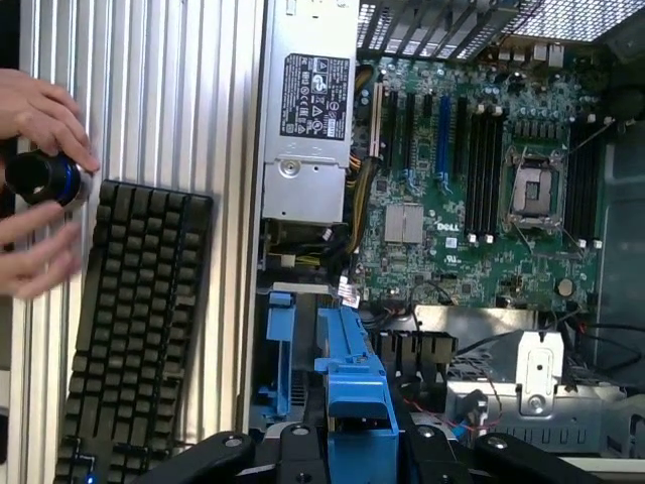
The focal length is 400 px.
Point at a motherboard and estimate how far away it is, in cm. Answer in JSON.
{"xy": [474, 151], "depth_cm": 46.8}
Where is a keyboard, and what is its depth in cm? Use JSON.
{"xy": [131, 323], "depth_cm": 44.6}
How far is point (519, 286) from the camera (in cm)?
47.0
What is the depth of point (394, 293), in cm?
47.0
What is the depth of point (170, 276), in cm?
44.0
